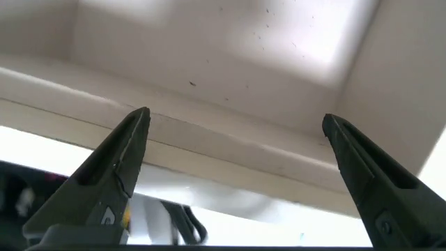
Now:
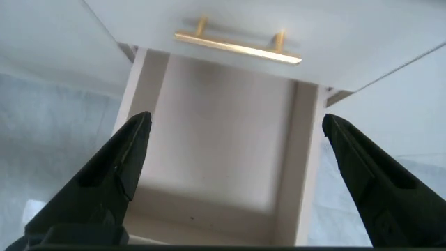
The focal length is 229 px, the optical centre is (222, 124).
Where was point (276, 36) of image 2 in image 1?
out of view
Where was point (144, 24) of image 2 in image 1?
out of view
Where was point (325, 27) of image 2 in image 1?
out of view
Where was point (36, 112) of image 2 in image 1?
out of view
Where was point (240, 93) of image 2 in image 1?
out of view
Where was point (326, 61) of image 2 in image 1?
out of view
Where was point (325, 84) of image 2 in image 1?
out of view
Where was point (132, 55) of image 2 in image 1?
out of view
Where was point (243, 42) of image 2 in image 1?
out of view
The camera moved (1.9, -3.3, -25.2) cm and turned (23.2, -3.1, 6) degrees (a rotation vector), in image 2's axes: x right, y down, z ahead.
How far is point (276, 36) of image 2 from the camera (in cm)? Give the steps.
Match in image 1: out of view, so can't triangulate
Depth ≈ 29.0 cm
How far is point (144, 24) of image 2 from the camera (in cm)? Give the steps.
Match in image 1: out of view, so can't triangulate
Depth ≈ 31.0 cm
